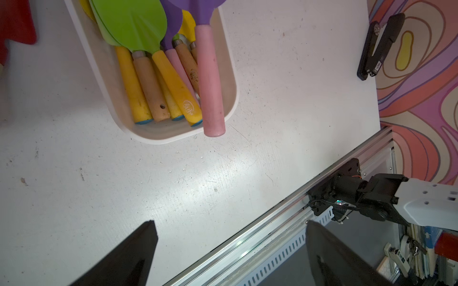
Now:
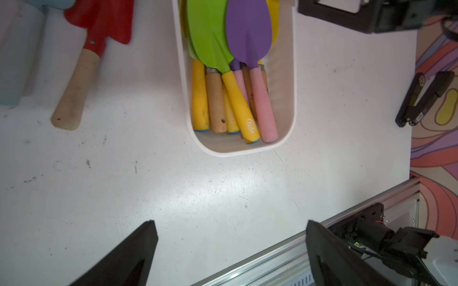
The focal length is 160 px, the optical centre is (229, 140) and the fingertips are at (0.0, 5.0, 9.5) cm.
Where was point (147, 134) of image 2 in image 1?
[86, 137]
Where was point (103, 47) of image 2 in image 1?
[4, 53]
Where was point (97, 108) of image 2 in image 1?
[17, 121]
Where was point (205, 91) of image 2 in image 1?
[136, 79]
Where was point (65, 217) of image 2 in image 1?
[12, 242]
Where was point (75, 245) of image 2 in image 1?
[32, 267]
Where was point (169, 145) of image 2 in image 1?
[114, 145]
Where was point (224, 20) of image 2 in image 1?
out of view
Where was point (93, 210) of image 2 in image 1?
[44, 228]
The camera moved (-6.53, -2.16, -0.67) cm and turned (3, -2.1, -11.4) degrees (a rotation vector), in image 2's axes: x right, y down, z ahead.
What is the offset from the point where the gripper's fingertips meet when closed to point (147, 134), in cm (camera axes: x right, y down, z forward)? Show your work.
Same point in image 1: (86, 137)
Lens distortion: small
Corrected for the turn = (86, 137) rotated by (-3, 2.1, 11.4) degrees = (99, 119)
Shift in x = 99 − 147 = -48 px
Pixels from centre = 99 − 229 = -130 px
Depth = (focal length × move right − pixels from centre × move ahead) ÷ shift = (160 × (-6.53) − (-130) × (-0.67)) ÷ (-48) = (-1044.8 − 87.1) ÷ (-48) = -1131.9 ÷ (-48) = 23.6 cm
Right of the camera = (x − centre x) × depth ÷ focal length = (147 − 229) × 23.6 ÷ 160 = -12.1 cm
Down from the camera = (y − centre y) × depth ÷ focal length = (134 − 140) × 23.6 ÷ 160 = -0.9 cm
From the fingertips = (right, down, depth) − fingertips = (-12.1, -0.9, 23.6) − (0.0, 5.0, 9.5) = (-12.1, -5.9, 14.1) cm
Between the fingers? no
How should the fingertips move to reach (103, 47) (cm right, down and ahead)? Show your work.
Same point in image 1: (4, 53)
Lens distortion: small
Corrected for the turn = (4, 53) rotated by (-3, 2.1, 11.4) degrees = (46, 29)
Shift in x = 46 − 103 = -57 px
Pixels from centre = 46 − 229 = -183 px
Depth = (focal length × move right − pixels from centre × move ahead) ÷ shift = (160 × (-6.53) − (-183) × (-0.67)) ÷ (-57) = (-1044.8 − 122.61) ÷ (-57) = -1167.41 ÷ (-57) = 20.5 cm
Right of the camera ≈ -16.3 cm
Down from the camera ≈ -11.3 cm
From the fingertips = (right, down, depth) − fingertips = (-16.3, -11.3, 20.5) − (0.0, 5.0, 9.5) = (-16.3, -16.3, 11.0) cm
Between the fingers? no
